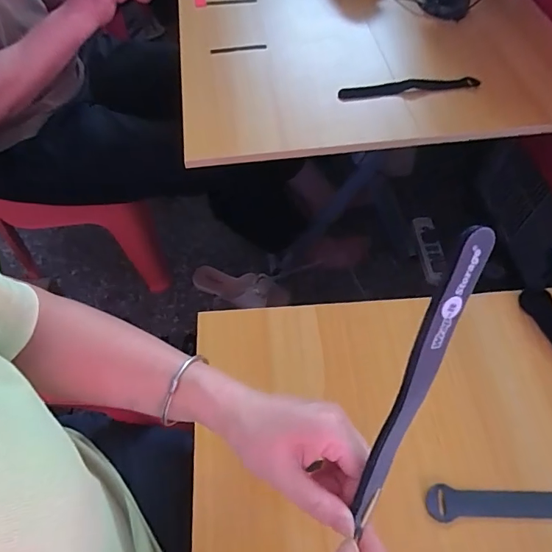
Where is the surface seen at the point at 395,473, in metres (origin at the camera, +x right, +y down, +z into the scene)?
(0.100, 0.165, 0.357)

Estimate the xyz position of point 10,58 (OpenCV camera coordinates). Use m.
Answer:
(-0.383, -0.314, 0.617)

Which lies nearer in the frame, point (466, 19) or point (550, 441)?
point (550, 441)

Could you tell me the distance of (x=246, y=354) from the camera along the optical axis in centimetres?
46.0

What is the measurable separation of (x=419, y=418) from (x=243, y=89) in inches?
19.32

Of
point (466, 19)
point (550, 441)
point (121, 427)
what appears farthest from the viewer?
point (466, 19)

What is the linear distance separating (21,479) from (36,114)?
0.69 meters

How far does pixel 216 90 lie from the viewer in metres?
0.61

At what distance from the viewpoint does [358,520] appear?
0.837 feet

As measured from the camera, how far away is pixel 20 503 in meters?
0.20

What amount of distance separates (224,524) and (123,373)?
154 mm

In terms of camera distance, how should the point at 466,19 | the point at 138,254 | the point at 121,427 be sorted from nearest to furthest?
the point at 121,427, the point at 466,19, the point at 138,254

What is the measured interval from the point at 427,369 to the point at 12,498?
0.698ft

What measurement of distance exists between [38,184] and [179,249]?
437mm

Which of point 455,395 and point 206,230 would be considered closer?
point 455,395

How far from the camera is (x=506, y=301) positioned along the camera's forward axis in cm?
45.3

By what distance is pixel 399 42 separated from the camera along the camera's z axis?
0.73 m

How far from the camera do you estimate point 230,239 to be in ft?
3.67

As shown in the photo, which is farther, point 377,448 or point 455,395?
point 455,395

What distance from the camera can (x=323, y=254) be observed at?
3.272ft

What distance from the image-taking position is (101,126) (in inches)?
29.25

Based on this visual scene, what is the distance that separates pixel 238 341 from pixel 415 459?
8.03 inches

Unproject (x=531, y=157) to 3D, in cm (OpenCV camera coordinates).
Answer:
(63.1, -29.2, 105.7)
